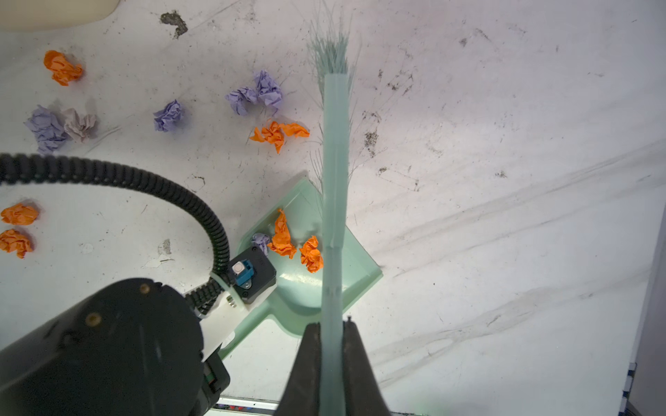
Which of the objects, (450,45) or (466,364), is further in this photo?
(466,364)

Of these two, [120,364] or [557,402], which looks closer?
[120,364]

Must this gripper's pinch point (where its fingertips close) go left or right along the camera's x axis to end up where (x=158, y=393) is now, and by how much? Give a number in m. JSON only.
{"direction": "left", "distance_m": 0.064}

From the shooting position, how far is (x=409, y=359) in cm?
29.9

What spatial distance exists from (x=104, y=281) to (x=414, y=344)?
0.40m

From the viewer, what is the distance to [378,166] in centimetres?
27.5

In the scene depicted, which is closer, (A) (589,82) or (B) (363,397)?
(B) (363,397)

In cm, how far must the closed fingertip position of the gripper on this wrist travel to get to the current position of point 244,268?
10.2

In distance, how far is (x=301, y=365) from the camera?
0.232ft

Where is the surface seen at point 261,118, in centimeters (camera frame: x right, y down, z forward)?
(-7.9, -9.1, 27.2)

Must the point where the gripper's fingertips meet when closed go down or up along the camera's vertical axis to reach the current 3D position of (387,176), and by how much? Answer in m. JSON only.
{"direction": "up", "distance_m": 0.077}

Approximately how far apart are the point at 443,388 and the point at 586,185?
0.29 metres

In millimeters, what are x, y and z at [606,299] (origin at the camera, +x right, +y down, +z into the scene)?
(338, 112, 284)

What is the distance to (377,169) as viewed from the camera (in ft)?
0.90

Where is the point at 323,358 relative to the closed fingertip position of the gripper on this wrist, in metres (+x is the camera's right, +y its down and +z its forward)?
(-0.001, -0.001, -0.017)

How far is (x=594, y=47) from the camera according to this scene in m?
0.26

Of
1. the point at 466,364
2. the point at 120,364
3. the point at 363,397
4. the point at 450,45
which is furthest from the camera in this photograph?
the point at 466,364

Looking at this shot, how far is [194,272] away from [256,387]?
16.5 cm

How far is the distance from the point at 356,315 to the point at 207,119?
0.29 metres

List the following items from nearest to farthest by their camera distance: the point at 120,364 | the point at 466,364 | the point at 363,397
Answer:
the point at 363,397 < the point at 120,364 < the point at 466,364

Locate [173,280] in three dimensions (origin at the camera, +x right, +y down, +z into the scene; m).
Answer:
(-0.197, 0.094, 0.297)

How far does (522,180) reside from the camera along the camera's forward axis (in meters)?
0.27

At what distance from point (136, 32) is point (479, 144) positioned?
16.17 inches

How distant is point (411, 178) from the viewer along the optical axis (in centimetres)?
27.5

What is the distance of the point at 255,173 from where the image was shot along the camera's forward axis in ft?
0.92

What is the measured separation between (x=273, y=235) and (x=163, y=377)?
0.19 metres

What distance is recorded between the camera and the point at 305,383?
6.4 cm
